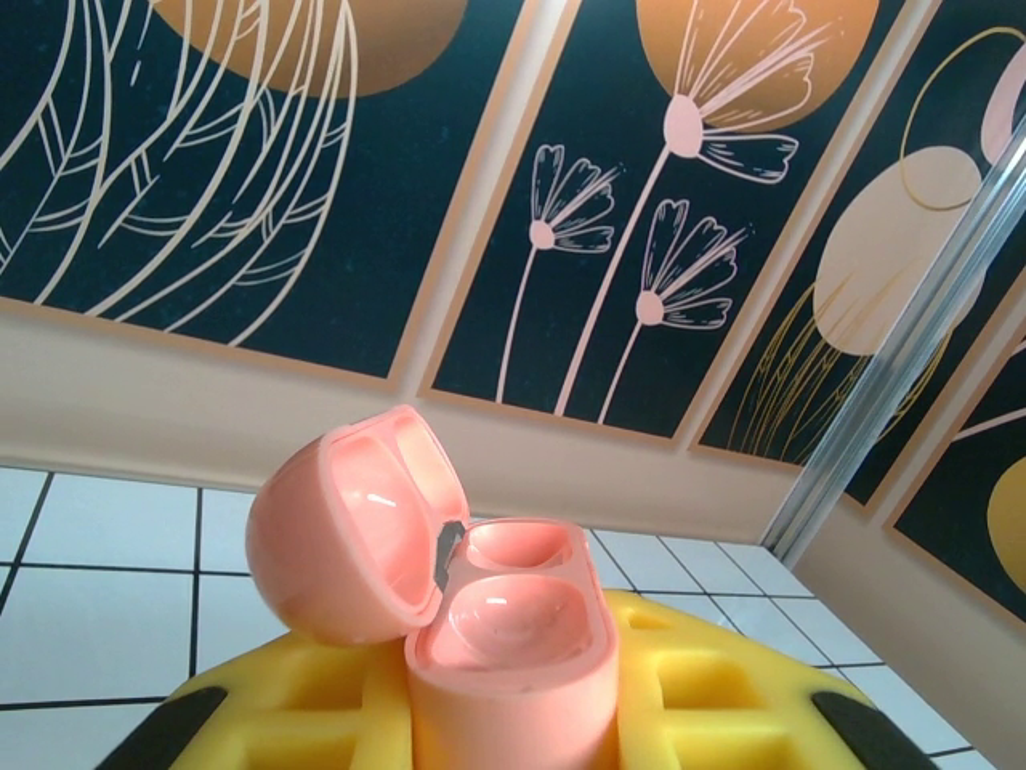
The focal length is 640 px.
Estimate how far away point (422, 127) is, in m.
0.48
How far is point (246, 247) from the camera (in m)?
0.47
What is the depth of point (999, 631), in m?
0.67
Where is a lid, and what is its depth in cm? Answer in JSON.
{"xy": [329, 578], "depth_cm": 5.7}
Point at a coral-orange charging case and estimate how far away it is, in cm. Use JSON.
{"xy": [364, 549], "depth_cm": 5.7}
